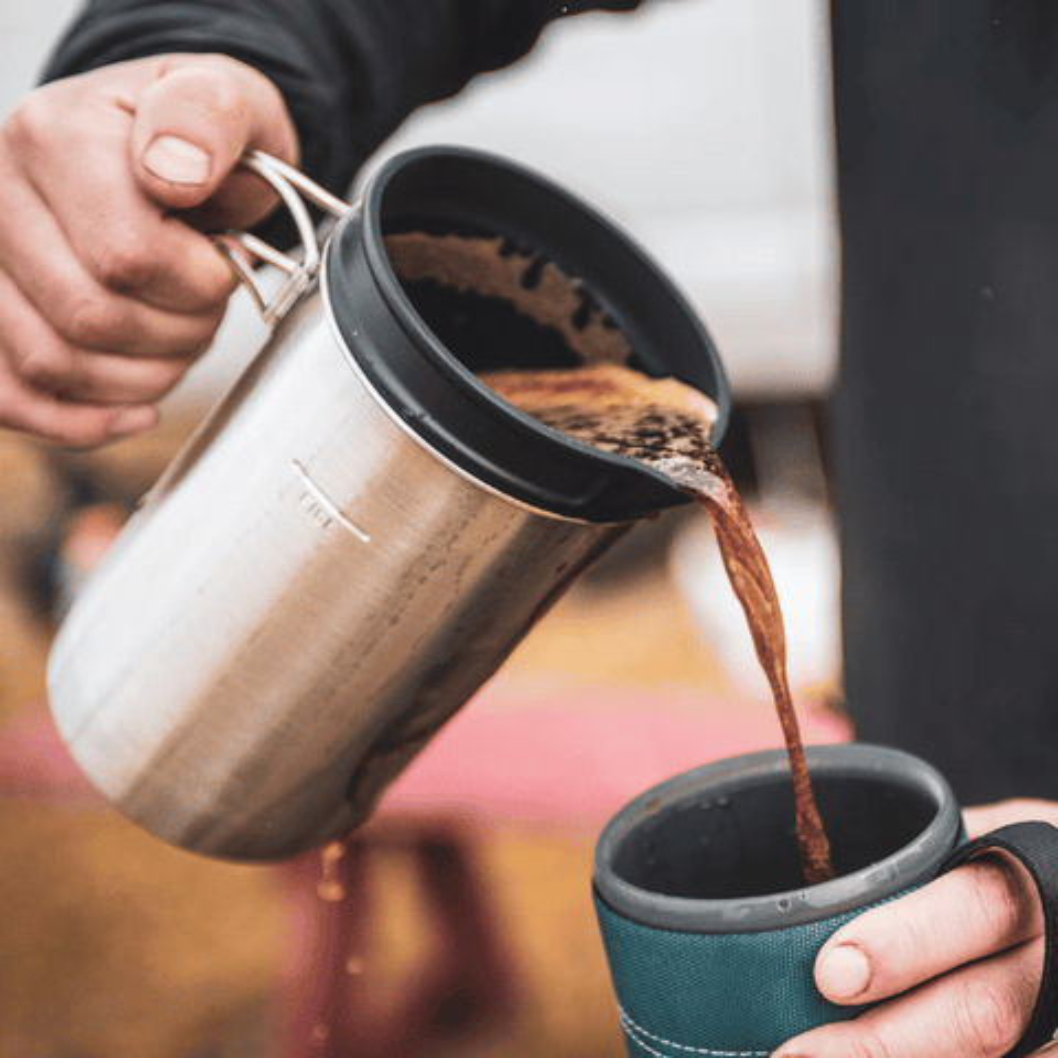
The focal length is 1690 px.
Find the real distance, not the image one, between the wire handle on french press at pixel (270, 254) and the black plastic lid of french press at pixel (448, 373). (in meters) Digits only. 0.090
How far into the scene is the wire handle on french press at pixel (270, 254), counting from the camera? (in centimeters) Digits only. 44.8
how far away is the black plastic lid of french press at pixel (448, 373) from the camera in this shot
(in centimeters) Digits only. 38.4
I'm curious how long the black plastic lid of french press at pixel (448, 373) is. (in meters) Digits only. 0.106
